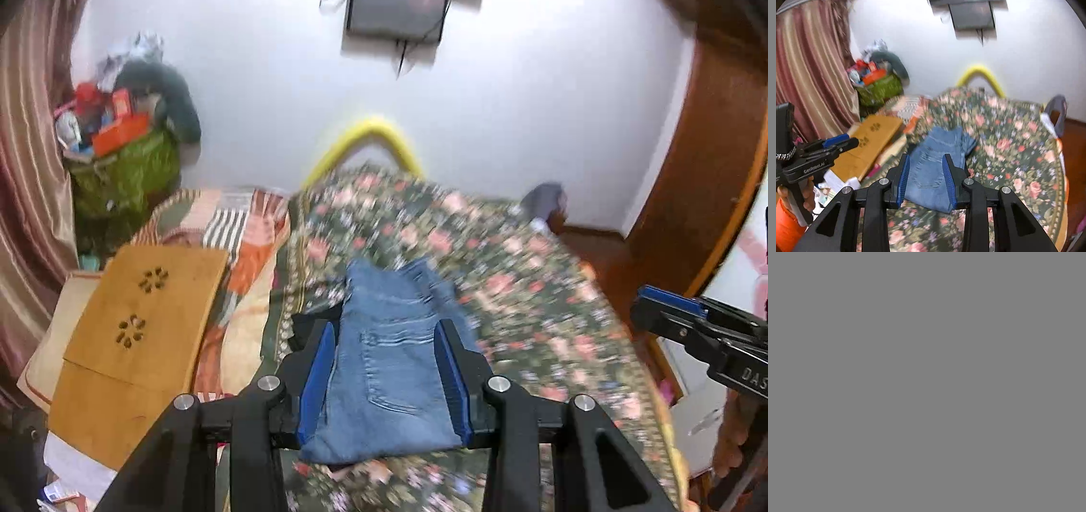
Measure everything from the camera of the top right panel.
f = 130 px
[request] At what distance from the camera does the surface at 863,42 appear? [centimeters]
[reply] Depth: 136.7 cm.
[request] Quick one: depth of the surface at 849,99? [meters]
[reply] I'd estimate 1.343 m.
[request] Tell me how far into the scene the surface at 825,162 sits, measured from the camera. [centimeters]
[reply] 10.7 cm.
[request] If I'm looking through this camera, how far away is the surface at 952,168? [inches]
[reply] Approximately 3.7 in.
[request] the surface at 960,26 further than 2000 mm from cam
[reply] No
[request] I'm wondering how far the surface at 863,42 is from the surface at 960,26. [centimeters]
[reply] 140.6 cm
